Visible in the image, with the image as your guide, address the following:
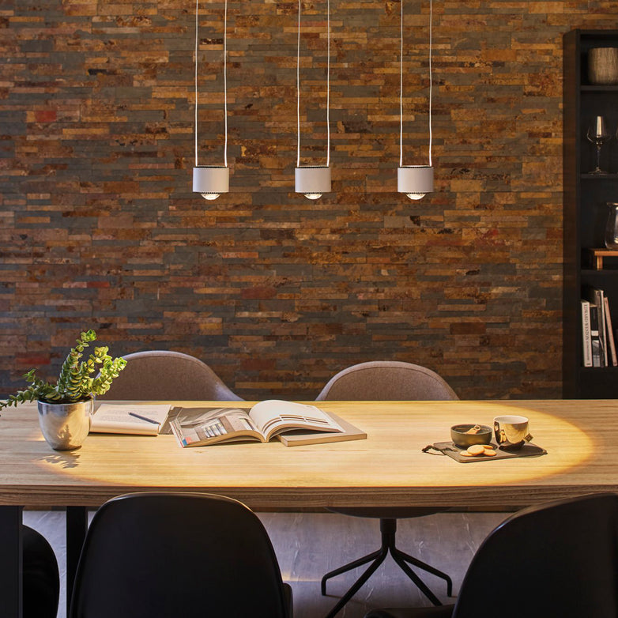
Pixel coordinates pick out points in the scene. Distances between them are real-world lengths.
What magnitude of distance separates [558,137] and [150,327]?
220 cm

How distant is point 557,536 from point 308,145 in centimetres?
265

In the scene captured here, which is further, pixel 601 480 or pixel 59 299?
pixel 59 299

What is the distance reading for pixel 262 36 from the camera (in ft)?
12.6

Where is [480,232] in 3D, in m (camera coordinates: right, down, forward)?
(0.84, -0.37, 3.92)

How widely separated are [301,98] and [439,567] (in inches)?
87.7

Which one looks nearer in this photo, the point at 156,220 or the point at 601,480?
the point at 601,480

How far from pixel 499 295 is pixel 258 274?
1188 mm

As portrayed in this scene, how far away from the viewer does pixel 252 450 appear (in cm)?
220

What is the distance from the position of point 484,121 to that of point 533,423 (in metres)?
1.89

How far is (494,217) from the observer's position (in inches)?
154

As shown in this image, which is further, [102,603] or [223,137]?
[223,137]

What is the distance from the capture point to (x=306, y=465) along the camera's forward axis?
2066mm

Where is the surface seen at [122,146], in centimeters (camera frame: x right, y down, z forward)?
(-91, -79, 390)

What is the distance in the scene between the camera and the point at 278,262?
3934 millimetres

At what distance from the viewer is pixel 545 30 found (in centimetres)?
384

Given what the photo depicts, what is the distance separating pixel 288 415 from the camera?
2.40 metres

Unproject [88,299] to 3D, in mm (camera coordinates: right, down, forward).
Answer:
(-1094, -45, 3961)

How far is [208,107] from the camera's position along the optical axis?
3.89m

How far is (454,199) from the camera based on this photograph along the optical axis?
390 cm

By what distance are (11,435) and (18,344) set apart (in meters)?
1.75
